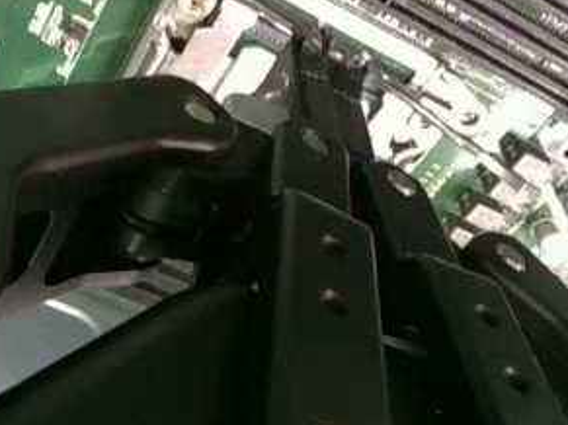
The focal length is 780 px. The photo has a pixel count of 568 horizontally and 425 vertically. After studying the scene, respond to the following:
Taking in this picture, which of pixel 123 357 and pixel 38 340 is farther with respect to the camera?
pixel 38 340

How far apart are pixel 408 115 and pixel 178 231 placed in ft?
0.362

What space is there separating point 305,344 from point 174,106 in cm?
4.7

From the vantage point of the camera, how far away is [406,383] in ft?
0.304

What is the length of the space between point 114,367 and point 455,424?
0.037 m

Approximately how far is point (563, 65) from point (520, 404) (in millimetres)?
135

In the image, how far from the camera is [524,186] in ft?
0.729

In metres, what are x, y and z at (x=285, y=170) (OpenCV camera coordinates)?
(0.000, -0.006, 0.111)

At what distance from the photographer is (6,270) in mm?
74

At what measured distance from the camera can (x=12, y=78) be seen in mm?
205

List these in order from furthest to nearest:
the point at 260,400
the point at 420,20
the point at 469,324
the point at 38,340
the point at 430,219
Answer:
the point at 38,340 → the point at 420,20 → the point at 430,219 → the point at 469,324 → the point at 260,400

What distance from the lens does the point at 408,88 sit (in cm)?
20.4

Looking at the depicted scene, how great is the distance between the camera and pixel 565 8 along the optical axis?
189mm

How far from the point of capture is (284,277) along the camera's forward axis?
0.282 ft

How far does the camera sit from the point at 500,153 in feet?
0.726

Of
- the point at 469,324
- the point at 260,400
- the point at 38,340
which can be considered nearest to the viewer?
the point at 260,400

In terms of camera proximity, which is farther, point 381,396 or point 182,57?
point 182,57

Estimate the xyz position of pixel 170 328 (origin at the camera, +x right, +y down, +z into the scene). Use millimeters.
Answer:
(-12, 12, 83)

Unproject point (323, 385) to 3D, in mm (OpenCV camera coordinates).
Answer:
(4, 16, 74)

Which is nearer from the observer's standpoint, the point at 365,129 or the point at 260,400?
the point at 260,400

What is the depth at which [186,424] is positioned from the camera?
0.240 feet

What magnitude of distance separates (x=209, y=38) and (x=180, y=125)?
0.087 m

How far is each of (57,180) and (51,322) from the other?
169 millimetres
